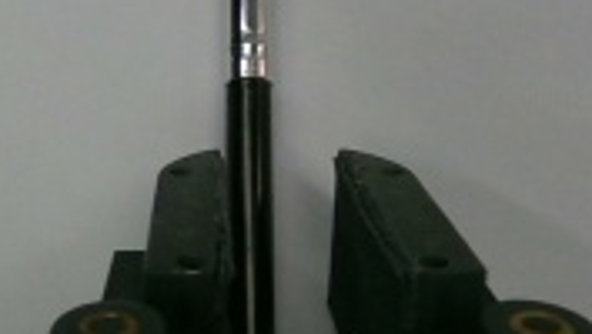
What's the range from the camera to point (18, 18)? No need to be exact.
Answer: about 12 centimeters
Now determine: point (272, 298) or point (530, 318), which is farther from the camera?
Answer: point (272, 298)
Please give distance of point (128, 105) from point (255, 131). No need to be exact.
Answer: about 2 centimeters
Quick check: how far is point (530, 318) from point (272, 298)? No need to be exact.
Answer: about 3 centimeters
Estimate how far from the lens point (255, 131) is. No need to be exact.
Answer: about 12 centimeters
